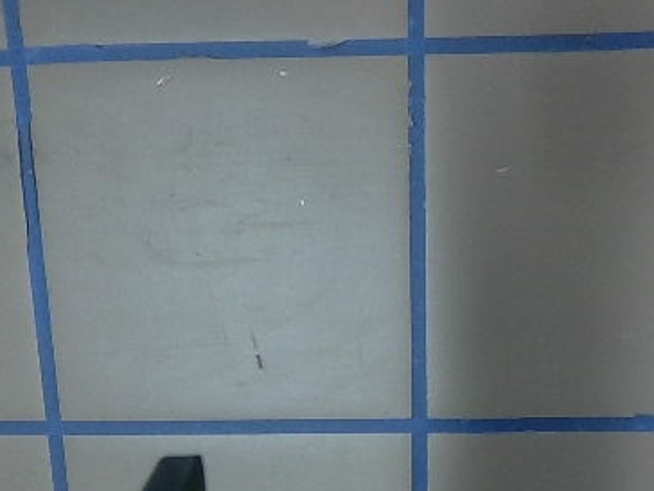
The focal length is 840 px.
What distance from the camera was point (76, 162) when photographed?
0.536 metres

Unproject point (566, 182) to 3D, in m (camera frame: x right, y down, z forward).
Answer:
(0.146, -0.038, 0.503)

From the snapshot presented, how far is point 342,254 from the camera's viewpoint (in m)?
0.528

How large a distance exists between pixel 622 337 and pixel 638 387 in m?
0.036

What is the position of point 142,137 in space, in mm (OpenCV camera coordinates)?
(-112, -66, 528)

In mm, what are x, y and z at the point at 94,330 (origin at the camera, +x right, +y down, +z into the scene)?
(-149, 55, 556)

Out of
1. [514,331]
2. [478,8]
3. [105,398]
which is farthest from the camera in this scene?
[105,398]

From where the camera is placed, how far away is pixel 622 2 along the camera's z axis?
0.480 m

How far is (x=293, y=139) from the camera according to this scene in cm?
51.8

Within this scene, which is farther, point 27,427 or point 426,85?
point 27,427

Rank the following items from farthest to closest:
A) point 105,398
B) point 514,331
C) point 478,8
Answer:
point 105,398, point 514,331, point 478,8

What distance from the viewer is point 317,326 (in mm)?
538

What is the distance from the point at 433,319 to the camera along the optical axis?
20.82 inches

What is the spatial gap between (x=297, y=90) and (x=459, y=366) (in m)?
0.200

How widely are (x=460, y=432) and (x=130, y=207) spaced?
0.255 meters

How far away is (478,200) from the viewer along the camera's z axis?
20.13 inches

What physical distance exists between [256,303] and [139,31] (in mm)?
179

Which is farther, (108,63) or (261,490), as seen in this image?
(261,490)

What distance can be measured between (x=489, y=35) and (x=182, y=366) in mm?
284

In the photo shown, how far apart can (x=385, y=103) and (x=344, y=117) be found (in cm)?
2.6

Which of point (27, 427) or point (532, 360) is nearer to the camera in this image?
point (532, 360)

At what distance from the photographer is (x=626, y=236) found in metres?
0.505

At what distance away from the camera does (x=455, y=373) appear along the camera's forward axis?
1.751 ft
